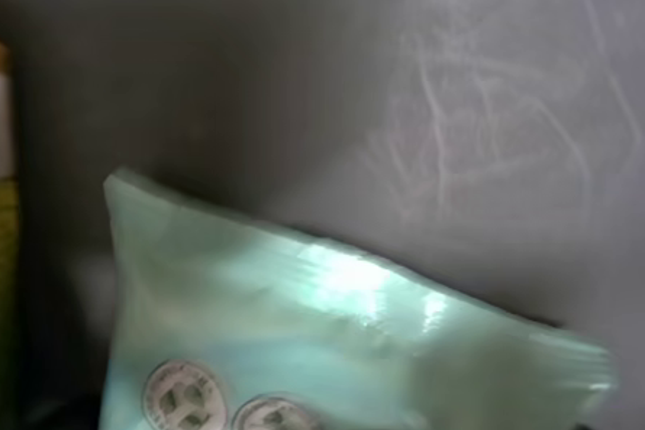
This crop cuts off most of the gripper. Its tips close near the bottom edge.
To point the jaws dead-on at the green packet near (323, 385), how much should they move horizontally and vertically in the gripper frame?
Answer: 0.5 cm right; 1.9 cm up
